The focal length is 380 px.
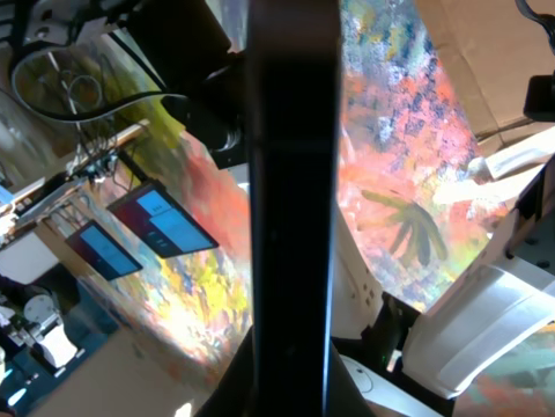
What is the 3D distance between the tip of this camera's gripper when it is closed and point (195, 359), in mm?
3584

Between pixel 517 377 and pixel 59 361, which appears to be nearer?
pixel 59 361

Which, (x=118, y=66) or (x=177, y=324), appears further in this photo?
(x=177, y=324)

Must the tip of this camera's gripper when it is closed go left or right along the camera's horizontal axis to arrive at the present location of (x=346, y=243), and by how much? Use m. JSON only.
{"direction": "right", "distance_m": 0.063}

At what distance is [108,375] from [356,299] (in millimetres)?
4292

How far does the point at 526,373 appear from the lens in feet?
3.612

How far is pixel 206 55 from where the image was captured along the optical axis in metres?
0.274

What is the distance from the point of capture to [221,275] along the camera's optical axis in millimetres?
2015

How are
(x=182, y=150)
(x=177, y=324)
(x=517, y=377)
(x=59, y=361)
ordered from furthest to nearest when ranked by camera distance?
(x=177, y=324)
(x=182, y=150)
(x=517, y=377)
(x=59, y=361)

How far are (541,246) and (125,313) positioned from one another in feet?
13.580

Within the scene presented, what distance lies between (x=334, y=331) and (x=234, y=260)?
1524 millimetres

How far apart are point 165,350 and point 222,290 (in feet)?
6.962

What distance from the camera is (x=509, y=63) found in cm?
65.0

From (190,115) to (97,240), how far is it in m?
2.229

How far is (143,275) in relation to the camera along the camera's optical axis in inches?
109.05

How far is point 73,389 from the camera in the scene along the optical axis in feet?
12.308

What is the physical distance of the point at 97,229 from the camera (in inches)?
86.14

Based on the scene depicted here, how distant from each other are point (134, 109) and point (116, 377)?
335.3cm

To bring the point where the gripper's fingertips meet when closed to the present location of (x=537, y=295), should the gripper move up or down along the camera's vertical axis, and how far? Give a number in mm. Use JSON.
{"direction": "down", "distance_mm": 22}

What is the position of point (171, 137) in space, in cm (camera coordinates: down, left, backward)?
(-28.3, 42.0, -151.6)

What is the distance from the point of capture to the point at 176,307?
9.238ft

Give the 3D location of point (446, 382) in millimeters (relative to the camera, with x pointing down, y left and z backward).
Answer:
(157, -153, -331)

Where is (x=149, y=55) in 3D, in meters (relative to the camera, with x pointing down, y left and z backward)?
(-0.109, 0.091, -0.270)

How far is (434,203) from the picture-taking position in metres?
0.942

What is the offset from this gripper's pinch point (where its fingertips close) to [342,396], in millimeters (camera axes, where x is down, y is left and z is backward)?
(-3, -8, 34)

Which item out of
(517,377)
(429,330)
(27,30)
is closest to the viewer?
(27,30)
